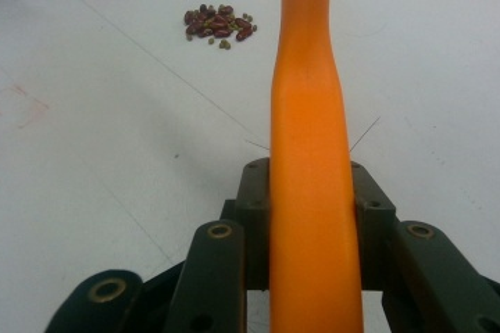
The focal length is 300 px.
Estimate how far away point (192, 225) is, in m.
0.176
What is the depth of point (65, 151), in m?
0.200
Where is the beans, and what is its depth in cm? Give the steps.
Pixel: (218, 22)
Edge pixels: (183, 16), (251, 33)
Size in pixels = sqrt((251 - 183)^2 + (33 - 16)^2) = 70 px
Physical size ≈ 6.5 cm
Distance = focal length * physical size / size in pixels = 300 * 6.5 / 70 = 27.9 cm
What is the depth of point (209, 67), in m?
0.243
